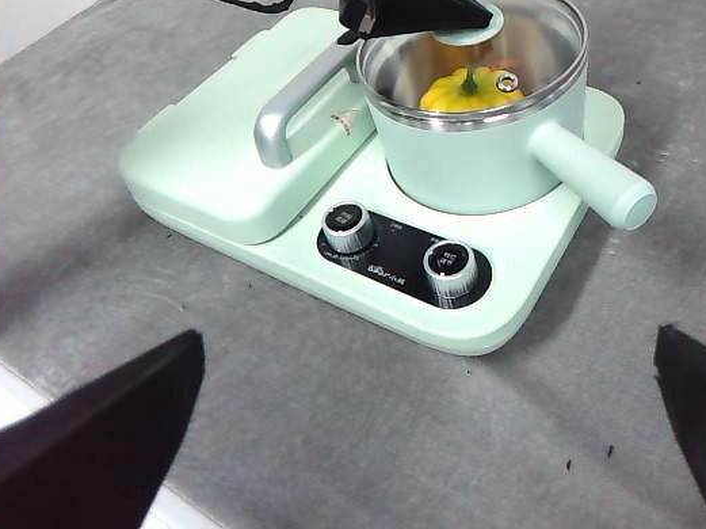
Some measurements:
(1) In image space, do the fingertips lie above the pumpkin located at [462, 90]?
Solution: No.
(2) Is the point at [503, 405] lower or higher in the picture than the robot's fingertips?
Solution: In the picture, the point at [503, 405] appears lower than the robot's fingertips.
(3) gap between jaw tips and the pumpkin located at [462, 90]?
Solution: Around 13.1 inches, I'd say.
